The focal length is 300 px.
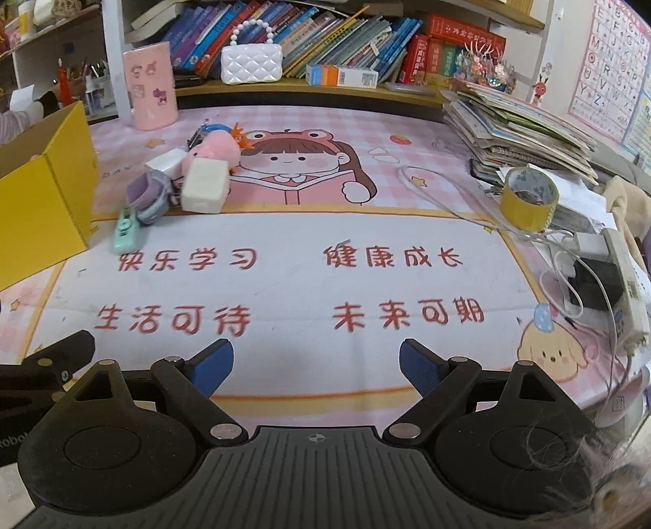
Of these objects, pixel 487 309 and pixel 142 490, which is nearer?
pixel 142 490

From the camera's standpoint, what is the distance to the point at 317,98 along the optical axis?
565 millimetres

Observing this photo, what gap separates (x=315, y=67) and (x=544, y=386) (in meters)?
0.62

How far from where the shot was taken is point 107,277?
0.23 m

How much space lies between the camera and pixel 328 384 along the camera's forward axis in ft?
0.63

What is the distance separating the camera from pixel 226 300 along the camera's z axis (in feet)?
0.76

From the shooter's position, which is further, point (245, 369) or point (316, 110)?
point (316, 110)

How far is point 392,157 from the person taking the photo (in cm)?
41.3

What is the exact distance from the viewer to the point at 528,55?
1.475ft

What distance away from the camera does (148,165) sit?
318 mm

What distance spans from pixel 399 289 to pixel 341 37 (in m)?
0.57

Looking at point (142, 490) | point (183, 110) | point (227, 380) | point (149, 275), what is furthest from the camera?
point (183, 110)

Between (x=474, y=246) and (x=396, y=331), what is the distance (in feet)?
0.49

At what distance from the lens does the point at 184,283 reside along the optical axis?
238 millimetres

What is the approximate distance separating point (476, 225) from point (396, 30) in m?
0.51

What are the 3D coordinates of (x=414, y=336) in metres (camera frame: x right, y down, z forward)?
(0.076, 0.051, 0.220)

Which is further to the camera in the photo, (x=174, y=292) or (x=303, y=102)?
(x=303, y=102)

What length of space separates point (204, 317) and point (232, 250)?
73 mm

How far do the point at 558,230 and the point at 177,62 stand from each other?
783 millimetres

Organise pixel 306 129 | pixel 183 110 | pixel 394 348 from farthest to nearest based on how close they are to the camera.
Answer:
pixel 183 110 > pixel 306 129 > pixel 394 348

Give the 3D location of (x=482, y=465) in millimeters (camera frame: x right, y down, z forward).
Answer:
(32, 37, 42)

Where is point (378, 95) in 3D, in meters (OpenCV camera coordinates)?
(0.133, -0.363, 0.549)

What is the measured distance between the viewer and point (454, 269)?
10.63 inches
